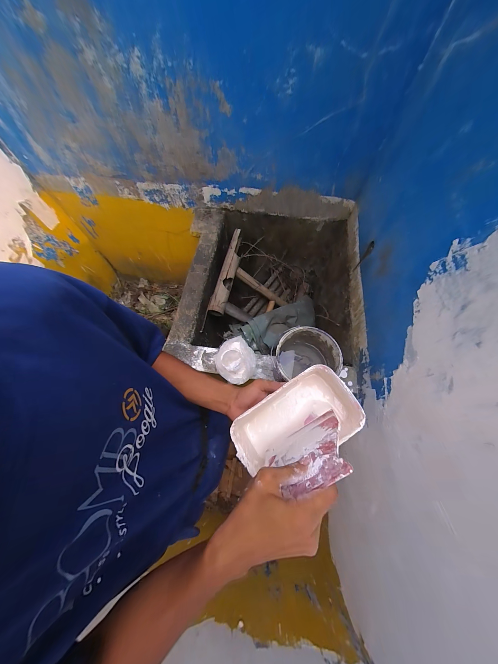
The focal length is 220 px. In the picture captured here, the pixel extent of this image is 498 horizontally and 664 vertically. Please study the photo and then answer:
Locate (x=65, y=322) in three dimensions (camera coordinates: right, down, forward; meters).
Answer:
(-0.171, -0.009, 0.203)

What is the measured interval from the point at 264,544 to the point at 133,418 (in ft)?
0.645

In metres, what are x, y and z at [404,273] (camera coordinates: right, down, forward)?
(0.423, -0.161, 0.593)

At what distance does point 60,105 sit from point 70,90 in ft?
0.293

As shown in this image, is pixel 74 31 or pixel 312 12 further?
pixel 74 31

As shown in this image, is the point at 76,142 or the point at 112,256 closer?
the point at 76,142

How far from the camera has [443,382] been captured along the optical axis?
411 millimetres

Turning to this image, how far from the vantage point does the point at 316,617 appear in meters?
0.627

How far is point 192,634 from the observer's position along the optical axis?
20.57 inches

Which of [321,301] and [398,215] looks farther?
[321,301]

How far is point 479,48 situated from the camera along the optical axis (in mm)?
472

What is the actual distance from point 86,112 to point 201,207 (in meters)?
0.517

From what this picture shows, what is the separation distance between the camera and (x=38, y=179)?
1116mm

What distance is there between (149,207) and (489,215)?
53.55 inches

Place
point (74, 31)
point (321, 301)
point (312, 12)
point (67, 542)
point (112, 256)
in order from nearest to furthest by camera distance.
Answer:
point (67, 542), point (312, 12), point (74, 31), point (321, 301), point (112, 256)

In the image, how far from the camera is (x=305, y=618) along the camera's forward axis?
62.2 centimetres

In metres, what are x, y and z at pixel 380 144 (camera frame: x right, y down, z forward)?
(0.503, -0.715, 0.829)

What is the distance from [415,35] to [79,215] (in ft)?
5.287

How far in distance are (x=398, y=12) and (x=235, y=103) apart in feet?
1.548

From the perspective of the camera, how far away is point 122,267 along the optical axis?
1718mm

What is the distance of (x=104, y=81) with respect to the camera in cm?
74.0

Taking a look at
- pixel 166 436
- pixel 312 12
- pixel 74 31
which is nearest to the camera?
pixel 166 436

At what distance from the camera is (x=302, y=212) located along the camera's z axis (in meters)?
1.096
